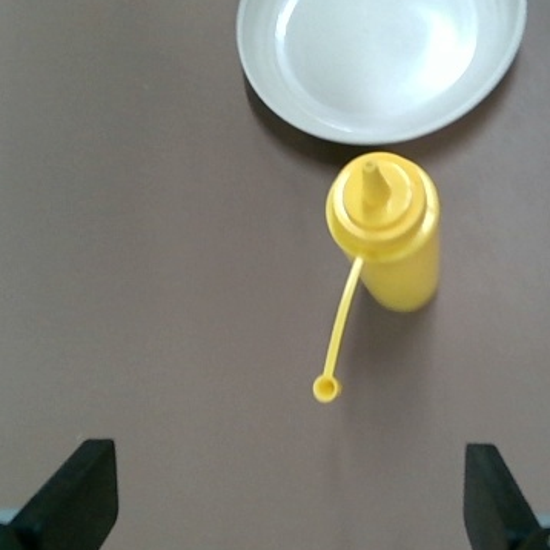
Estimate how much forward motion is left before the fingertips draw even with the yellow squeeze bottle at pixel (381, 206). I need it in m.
0.080
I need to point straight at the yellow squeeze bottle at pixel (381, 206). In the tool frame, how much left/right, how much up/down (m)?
right by 0.030 and up by 0.064
